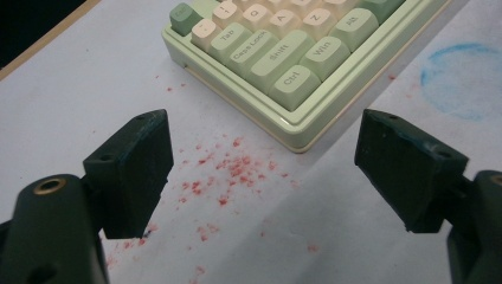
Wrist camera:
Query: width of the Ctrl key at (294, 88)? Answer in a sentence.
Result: The Ctrl key at (294, 88) is approximately 2.2 centimetres in width.
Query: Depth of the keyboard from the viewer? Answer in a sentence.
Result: Relative to the camera, the keyboard sits at a depth of 13.6 centimetres.
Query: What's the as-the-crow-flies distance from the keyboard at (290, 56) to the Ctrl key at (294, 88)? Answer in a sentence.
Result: A straight line from the keyboard at (290, 56) to the Ctrl key at (294, 88) would be 2.2 centimetres long.
